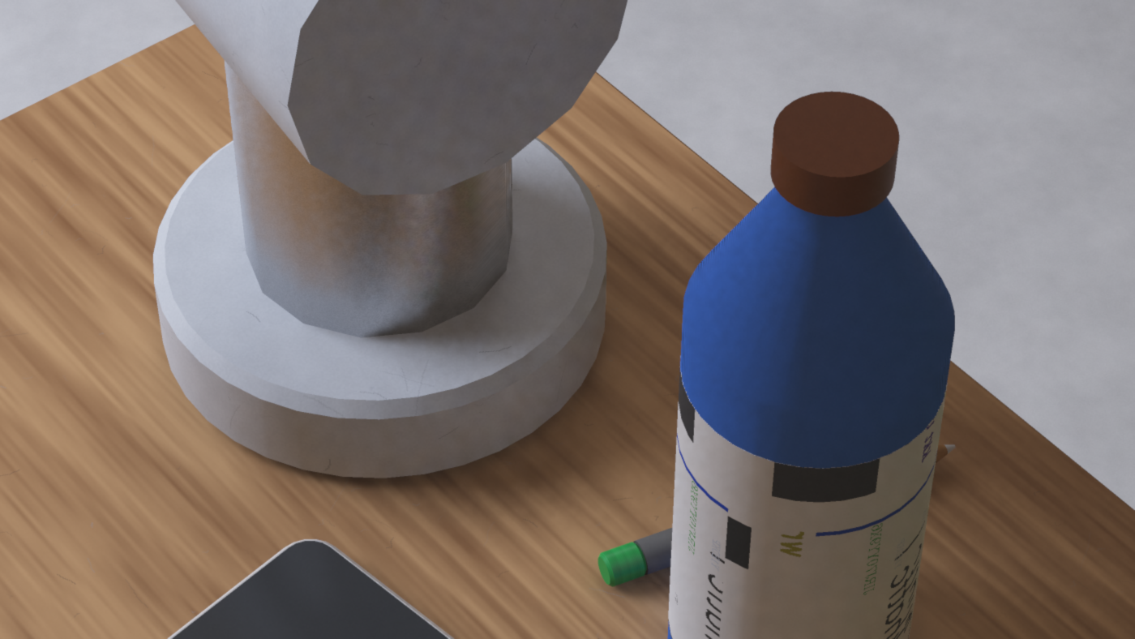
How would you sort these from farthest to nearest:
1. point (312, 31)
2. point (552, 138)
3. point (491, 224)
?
point (552, 138)
point (491, 224)
point (312, 31)

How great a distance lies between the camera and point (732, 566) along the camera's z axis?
74.7 centimetres

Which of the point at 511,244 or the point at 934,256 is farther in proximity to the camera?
the point at 934,256

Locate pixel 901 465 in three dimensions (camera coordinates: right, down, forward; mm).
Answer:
(85, 37, 718)

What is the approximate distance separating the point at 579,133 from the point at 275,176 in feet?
0.574

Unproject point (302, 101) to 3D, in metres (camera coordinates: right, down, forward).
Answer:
(-0.069, -0.057, 0.740)

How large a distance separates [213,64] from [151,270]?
0.102 metres

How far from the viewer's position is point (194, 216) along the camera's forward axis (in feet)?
2.929

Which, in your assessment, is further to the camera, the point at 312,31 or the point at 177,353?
the point at 177,353

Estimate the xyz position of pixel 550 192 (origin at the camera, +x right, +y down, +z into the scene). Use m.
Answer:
(-0.006, -0.040, 0.900)

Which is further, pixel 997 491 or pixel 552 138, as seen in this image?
pixel 552 138

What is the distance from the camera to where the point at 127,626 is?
0.825 m

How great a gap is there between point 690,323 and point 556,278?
0.548 feet

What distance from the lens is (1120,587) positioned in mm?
836

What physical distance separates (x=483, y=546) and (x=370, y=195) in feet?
0.371

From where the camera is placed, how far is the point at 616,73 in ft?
6.295

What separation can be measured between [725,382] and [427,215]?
0.510 feet

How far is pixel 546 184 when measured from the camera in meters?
0.903

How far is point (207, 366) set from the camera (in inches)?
33.61

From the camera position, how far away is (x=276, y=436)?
0.855 metres

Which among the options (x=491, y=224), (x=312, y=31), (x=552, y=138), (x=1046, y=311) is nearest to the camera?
(x=312, y=31)

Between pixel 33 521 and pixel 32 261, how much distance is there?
111mm

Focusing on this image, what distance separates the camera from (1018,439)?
0.876m
